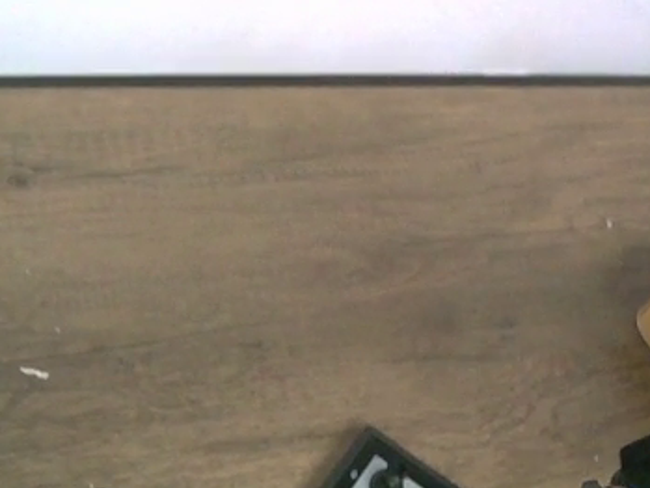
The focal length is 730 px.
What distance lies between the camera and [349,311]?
463 millimetres

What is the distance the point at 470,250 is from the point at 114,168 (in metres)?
0.254

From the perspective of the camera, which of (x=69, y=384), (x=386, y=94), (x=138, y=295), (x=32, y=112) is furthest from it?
(x=386, y=94)

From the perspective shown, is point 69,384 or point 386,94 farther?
point 386,94

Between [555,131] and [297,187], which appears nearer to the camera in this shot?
[297,187]

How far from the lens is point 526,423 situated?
43.5 cm

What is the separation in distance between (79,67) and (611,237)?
0.435 meters

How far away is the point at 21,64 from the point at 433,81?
348mm

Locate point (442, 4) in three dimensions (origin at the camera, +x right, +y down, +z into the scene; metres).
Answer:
(0.100, -0.203, 0.624)

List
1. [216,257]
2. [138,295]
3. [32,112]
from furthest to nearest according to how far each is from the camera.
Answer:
[32,112] > [216,257] > [138,295]

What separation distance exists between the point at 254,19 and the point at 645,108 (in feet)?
1.242

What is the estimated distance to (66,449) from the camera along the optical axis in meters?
0.370

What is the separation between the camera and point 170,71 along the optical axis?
60.4cm

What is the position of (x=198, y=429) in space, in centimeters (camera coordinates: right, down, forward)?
(-6.8, 10.0, 39.2)

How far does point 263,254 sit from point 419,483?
0.591 feet

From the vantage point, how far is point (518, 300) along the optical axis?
49.8cm

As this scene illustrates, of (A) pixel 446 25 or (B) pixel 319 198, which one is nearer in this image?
(B) pixel 319 198

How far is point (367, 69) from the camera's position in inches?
25.86

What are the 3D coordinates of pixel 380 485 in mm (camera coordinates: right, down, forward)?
(29, 124, 369)

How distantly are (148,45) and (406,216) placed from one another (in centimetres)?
24.5

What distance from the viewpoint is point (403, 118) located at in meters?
0.603

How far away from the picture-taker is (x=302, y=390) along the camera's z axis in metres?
0.420

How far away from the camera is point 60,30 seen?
0.548 metres
